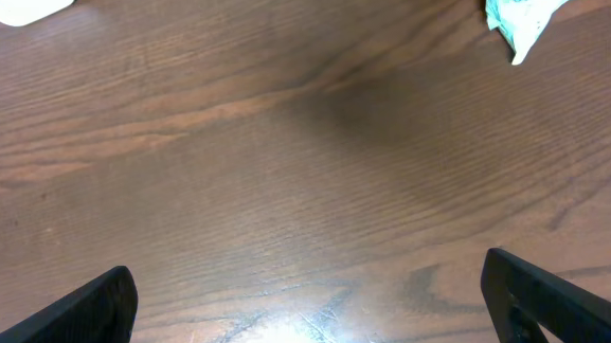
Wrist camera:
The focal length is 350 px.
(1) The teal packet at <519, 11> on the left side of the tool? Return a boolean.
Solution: False
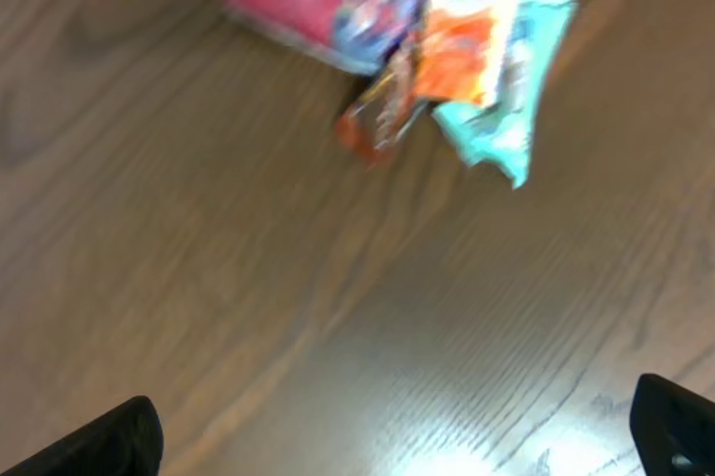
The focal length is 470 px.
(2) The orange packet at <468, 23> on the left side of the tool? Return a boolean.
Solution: False
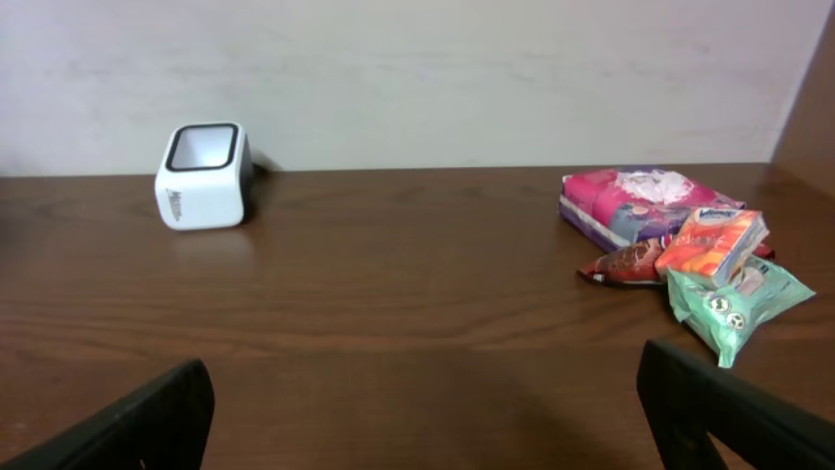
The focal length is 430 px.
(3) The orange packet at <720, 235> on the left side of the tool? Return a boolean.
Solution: False
